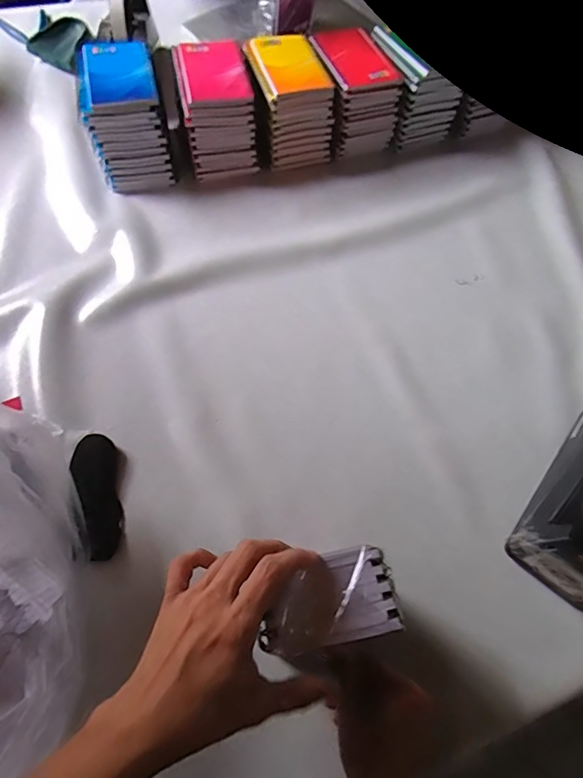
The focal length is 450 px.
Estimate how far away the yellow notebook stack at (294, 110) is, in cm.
66.1
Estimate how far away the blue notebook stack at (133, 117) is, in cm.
62.3
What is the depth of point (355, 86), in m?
0.631
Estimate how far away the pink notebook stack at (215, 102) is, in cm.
64.2
